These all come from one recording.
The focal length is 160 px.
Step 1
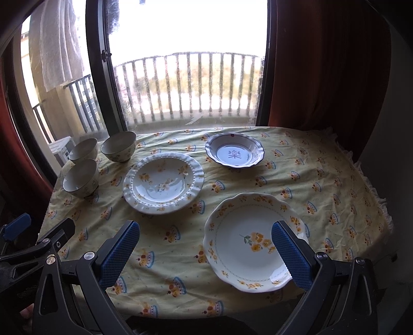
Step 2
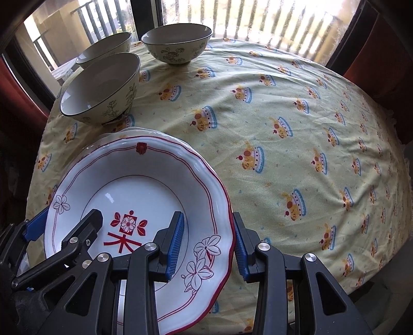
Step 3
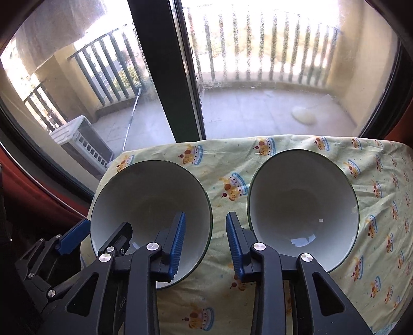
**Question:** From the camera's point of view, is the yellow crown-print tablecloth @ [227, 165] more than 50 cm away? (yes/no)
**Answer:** No.

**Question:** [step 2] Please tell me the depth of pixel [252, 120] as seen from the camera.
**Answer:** 21.1 cm.

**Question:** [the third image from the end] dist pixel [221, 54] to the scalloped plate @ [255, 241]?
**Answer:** 72.3 cm.

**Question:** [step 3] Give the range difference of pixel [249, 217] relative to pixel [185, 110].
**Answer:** -22.3 cm.

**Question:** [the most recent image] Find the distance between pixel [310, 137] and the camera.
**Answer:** 23.3 cm.

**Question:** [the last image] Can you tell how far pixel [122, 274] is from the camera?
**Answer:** 6.6 cm.

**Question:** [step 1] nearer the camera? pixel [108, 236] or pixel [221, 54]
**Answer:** Pixel [108, 236].

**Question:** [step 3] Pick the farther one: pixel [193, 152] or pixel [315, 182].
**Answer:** Pixel [193, 152].

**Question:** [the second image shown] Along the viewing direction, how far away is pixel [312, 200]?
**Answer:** 17.9 cm.

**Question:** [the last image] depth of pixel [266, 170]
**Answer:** 14.3 cm.

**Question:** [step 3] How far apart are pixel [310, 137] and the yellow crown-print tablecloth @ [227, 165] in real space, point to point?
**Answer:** 16.6 cm.

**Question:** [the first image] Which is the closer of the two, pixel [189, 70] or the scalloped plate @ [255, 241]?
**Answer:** The scalloped plate @ [255, 241].

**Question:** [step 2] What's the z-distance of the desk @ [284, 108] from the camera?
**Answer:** 22.4 cm.

